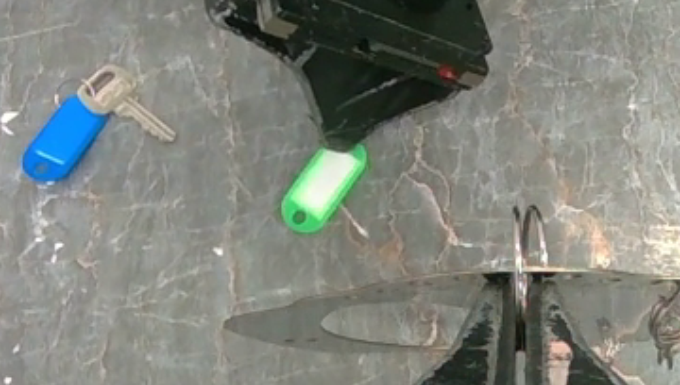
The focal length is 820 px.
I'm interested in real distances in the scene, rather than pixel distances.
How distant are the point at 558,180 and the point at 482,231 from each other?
1.60 inches

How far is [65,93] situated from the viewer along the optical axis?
42.9 centimetres

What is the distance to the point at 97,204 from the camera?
406mm

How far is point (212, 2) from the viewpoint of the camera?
26.3 centimetres

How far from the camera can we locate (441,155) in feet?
1.216

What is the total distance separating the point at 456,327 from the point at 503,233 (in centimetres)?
4.6

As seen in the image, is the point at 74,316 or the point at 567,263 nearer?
the point at 567,263

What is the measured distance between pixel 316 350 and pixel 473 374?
266 millimetres

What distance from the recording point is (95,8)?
1.444 feet

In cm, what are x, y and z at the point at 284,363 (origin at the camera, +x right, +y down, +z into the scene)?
(-2.2, 7.3, 36.2)

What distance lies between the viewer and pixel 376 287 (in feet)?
1.168

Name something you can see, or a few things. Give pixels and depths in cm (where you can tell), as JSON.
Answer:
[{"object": "keyring", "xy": [531, 242]}, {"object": "blue key", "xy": [68, 136], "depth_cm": 41.0}]

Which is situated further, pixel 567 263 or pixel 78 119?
pixel 78 119

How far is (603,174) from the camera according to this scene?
348 mm

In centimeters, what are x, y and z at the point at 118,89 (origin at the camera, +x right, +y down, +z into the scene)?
(-10.1, -4.8, 41.9)

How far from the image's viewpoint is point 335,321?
0.361 meters

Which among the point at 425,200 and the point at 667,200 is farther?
the point at 425,200

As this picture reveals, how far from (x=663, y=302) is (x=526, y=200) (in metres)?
0.075
